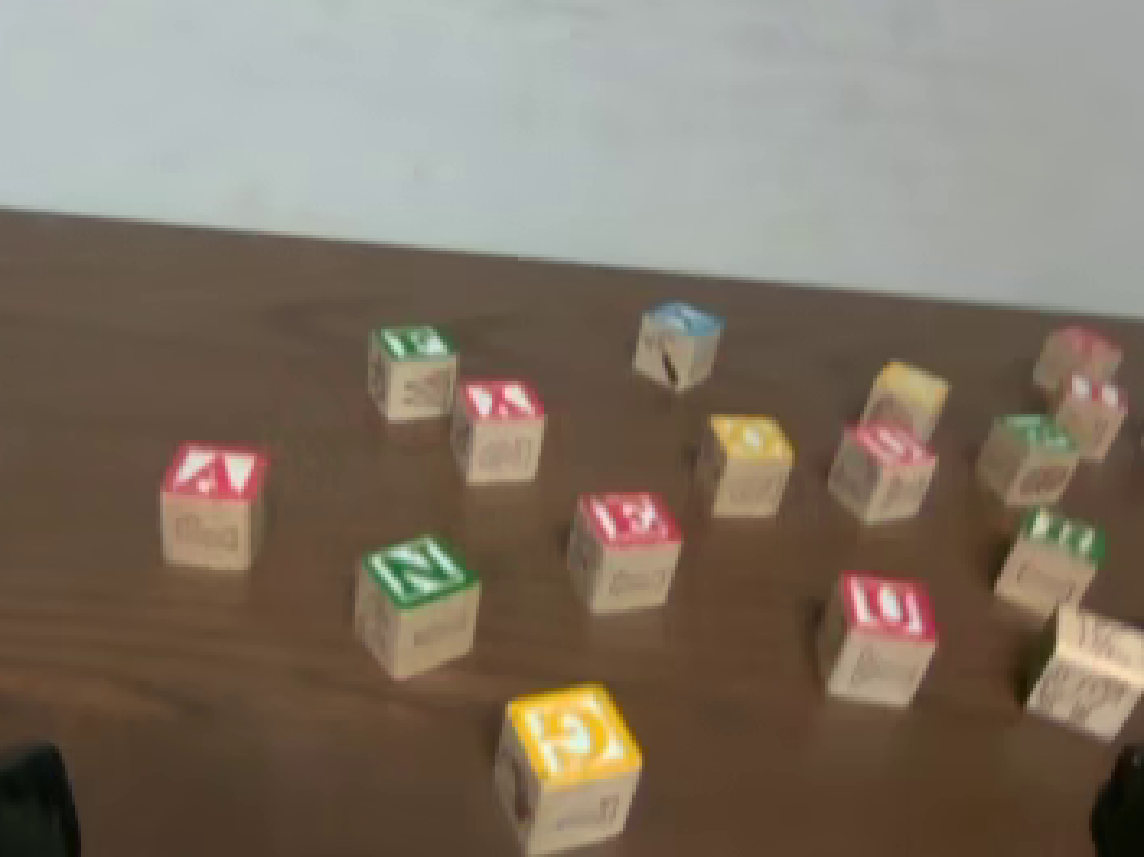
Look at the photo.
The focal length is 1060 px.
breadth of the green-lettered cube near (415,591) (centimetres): 4.3
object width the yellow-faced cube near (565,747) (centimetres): 4.2
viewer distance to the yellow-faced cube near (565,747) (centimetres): 28.5
